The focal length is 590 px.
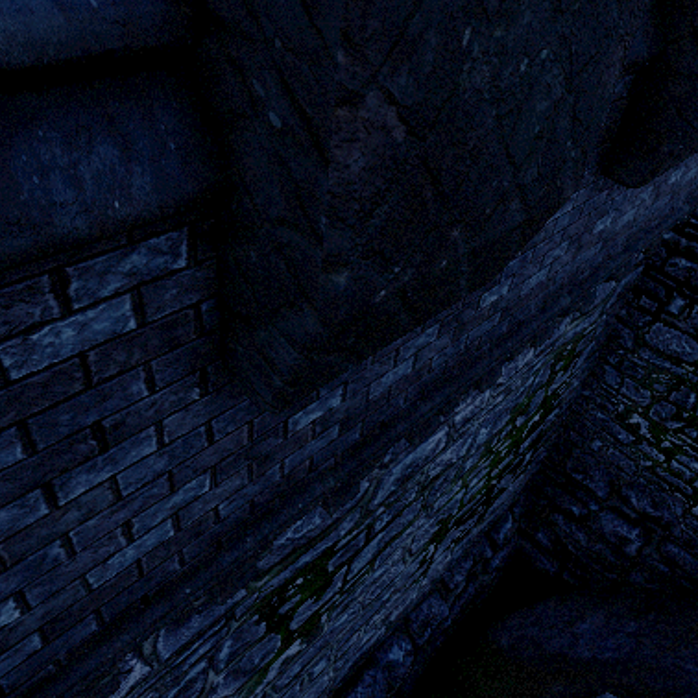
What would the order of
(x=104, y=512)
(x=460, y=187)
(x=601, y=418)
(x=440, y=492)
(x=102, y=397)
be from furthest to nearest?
(x=601, y=418) > (x=440, y=492) > (x=104, y=512) > (x=102, y=397) > (x=460, y=187)

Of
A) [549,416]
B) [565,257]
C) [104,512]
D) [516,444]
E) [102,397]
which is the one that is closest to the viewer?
[102,397]

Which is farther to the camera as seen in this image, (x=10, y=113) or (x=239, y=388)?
(x=239, y=388)

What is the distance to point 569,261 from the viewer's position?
4.46 m

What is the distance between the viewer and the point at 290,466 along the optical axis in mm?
3080

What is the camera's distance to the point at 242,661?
5820 millimetres

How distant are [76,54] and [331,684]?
974cm

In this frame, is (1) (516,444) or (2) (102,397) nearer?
(2) (102,397)

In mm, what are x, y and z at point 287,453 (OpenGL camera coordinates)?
(-293, -499, -2973)

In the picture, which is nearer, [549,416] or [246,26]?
[246,26]

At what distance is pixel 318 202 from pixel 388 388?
2.13 metres

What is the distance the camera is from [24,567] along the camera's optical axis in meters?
2.12

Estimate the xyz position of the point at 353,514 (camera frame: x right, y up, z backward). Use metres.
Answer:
(0.06, -1.53, -5.72)

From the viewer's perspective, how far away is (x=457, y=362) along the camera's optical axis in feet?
13.0

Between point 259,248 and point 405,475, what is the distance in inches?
192

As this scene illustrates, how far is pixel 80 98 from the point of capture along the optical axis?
1381 mm

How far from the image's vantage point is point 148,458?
224cm

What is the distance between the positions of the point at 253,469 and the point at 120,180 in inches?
66.8

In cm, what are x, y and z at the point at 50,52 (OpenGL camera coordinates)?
(-62, 62, -123)

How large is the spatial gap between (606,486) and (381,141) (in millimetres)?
11746

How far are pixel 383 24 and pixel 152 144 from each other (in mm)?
690

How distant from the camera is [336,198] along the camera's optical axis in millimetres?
1333

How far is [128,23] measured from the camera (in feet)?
4.29
